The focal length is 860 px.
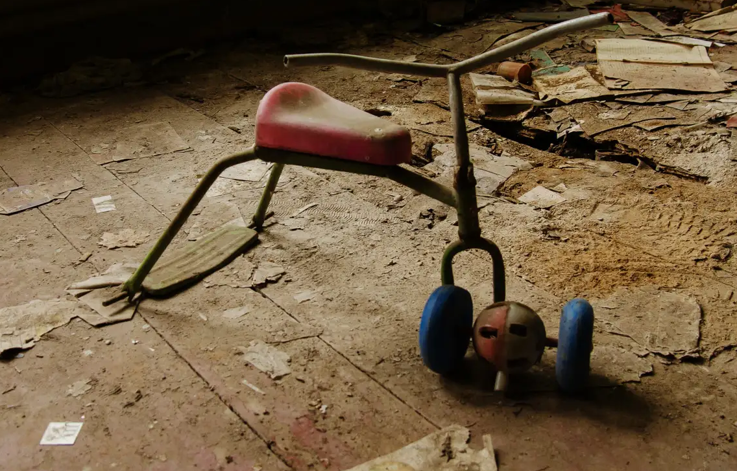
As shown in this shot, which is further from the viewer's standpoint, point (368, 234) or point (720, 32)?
point (720, 32)

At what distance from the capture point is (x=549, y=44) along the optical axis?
13.5ft

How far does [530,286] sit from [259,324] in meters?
0.70

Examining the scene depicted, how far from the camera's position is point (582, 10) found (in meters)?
4.60

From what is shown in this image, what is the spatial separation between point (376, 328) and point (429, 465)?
490 mm

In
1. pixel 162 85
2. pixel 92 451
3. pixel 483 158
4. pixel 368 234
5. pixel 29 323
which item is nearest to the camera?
pixel 92 451

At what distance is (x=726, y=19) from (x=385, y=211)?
2.66 m

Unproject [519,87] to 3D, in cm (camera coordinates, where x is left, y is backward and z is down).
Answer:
(-62, -354, -61)

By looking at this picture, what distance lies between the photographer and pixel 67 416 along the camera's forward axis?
1819mm

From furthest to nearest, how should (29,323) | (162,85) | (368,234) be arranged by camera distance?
(162,85)
(368,234)
(29,323)

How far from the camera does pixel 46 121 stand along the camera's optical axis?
3.50 meters

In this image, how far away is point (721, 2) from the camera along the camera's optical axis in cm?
455

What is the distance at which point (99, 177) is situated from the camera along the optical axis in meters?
2.96

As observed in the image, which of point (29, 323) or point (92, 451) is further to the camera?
point (29, 323)

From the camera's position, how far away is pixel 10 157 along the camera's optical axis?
315 cm

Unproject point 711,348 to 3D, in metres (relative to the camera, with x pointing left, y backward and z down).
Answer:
(-0.76, -1.96, 0.25)

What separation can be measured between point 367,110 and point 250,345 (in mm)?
1662

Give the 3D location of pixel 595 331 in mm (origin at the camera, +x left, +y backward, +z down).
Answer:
(-523, -2021, 220)

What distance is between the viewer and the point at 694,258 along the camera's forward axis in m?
2.33

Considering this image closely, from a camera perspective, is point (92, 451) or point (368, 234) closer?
point (92, 451)

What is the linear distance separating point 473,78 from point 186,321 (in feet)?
6.40

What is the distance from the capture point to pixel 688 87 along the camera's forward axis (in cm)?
348

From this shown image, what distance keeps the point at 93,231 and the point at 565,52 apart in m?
2.42
